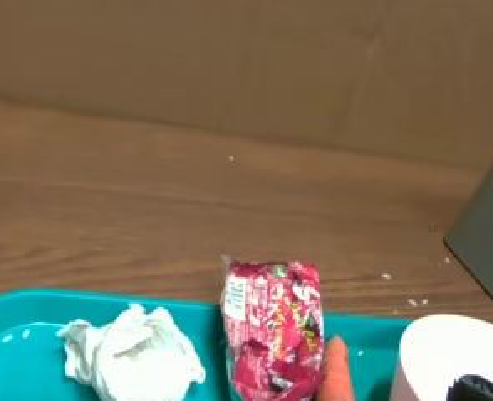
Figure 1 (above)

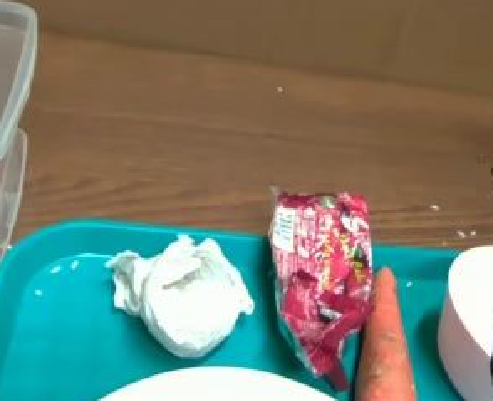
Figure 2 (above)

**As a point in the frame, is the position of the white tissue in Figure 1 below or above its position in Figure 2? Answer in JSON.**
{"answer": "below"}

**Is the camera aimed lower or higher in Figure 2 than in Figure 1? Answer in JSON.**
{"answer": "lower"}

